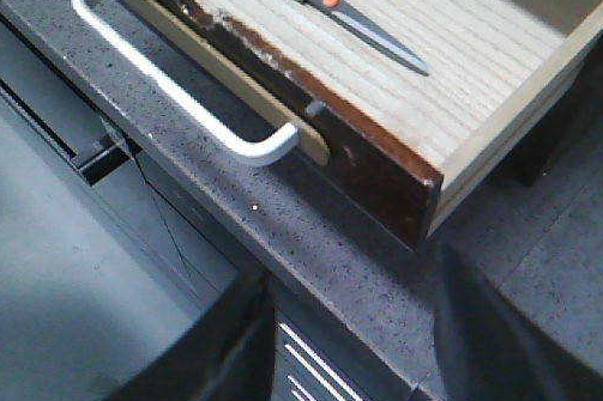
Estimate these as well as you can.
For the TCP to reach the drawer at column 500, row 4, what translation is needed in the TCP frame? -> 3.7 inches to the right; 0.8 inches up; 11.5 inches forward.
